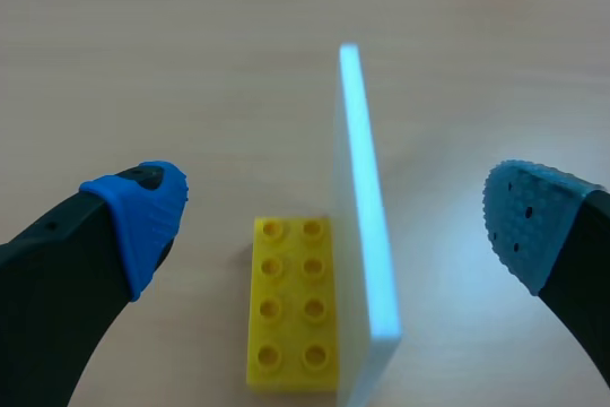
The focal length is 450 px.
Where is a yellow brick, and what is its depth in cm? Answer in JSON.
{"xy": [293, 315], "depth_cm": 15.9}
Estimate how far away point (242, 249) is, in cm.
19.6
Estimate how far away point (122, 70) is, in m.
0.256
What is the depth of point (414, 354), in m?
0.171
